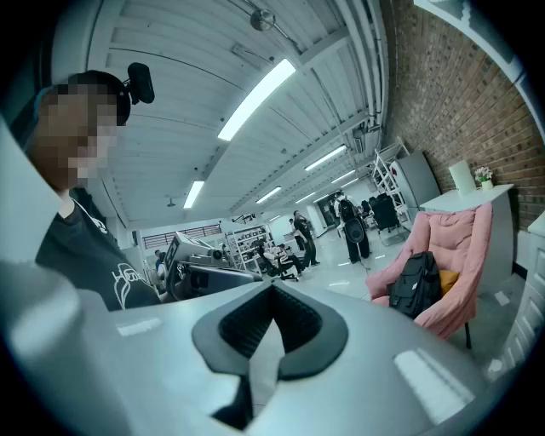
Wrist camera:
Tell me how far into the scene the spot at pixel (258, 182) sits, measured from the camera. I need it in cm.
389.7 centimeters.

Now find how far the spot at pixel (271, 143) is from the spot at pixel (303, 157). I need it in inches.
40.8 inches.

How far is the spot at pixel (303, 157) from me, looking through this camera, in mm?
3061 millimeters.

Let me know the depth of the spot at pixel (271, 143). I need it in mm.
2431 millimeters.

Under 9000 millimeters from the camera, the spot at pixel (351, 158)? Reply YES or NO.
YES.

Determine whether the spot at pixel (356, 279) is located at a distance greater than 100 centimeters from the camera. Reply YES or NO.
YES.

